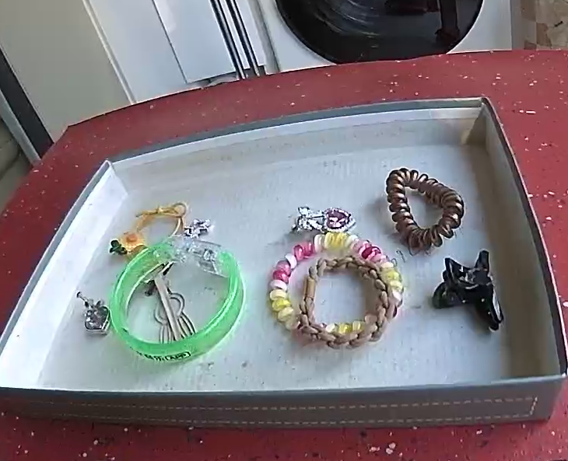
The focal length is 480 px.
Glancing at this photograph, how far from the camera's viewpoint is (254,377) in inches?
8.45

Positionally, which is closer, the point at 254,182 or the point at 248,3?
the point at 254,182

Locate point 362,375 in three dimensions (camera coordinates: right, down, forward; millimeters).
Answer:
(34, 63, 199)

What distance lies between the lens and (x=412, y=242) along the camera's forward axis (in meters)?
0.242

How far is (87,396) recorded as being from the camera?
19.5 cm

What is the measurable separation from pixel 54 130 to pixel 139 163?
869mm

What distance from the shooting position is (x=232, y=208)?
31.5cm

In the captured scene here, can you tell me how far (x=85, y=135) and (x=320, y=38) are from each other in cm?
78.6

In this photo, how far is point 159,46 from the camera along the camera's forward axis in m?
1.176

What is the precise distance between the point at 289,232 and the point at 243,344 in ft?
0.257

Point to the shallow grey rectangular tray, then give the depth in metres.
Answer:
(264, 403), 0.174 metres

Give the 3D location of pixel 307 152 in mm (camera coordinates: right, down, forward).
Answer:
(16, -55, 336)

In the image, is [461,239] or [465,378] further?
[461,239]

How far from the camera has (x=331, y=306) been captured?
0.232 m

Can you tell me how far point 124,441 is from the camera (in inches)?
8.33

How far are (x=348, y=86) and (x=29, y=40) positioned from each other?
84.9cm

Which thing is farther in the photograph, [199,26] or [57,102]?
[199,26]

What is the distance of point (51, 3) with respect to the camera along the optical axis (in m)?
0.845
